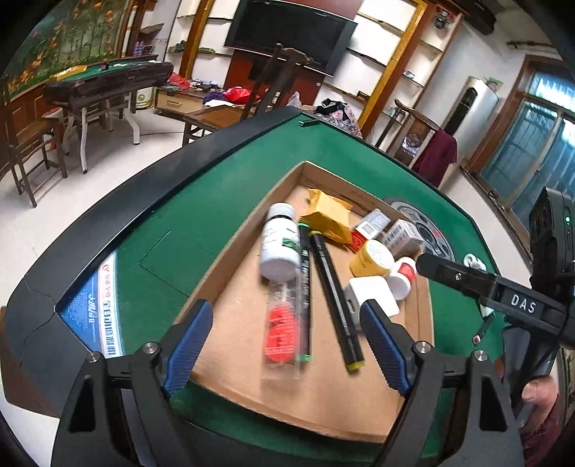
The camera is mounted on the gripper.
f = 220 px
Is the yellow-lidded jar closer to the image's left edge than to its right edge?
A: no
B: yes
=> A
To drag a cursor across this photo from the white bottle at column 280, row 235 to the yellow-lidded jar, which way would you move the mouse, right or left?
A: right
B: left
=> A
